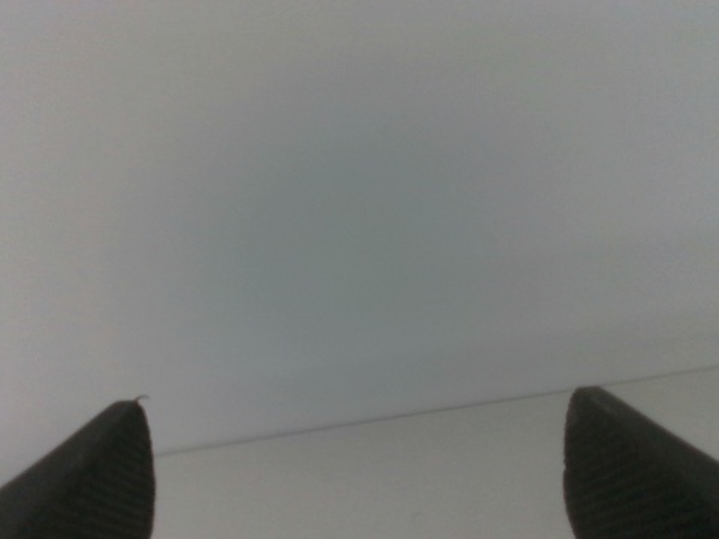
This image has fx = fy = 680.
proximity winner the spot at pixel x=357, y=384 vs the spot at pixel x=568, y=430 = spot at pixel x=568, y=430
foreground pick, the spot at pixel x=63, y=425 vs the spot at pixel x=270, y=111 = spot at pixel x=270, y=111
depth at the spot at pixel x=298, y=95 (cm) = 52.9
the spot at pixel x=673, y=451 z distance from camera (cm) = 9.4
